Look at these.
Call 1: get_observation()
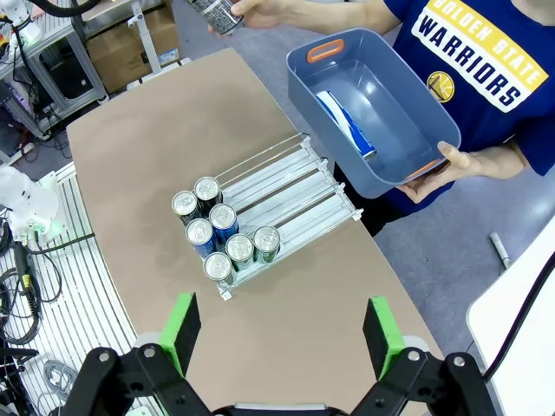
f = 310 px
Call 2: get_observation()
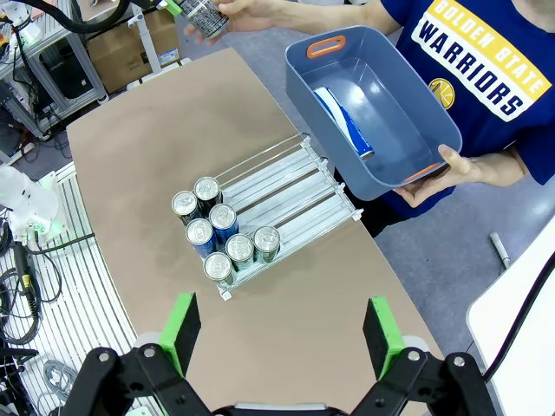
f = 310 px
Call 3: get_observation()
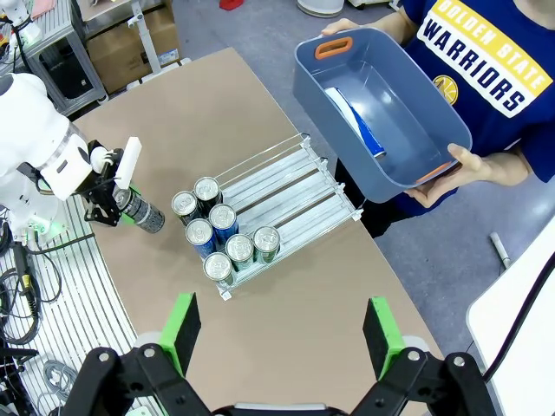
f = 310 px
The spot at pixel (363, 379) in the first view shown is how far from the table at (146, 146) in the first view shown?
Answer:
Approx. 798 millimetres
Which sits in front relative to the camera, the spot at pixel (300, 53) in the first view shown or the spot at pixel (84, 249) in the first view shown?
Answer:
The spot at pixel (300, 53) in the first view shown
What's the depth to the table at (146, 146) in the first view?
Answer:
Approx. 781 millimetres
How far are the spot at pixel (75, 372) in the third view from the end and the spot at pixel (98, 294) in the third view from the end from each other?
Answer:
Approx. 256 millimetres
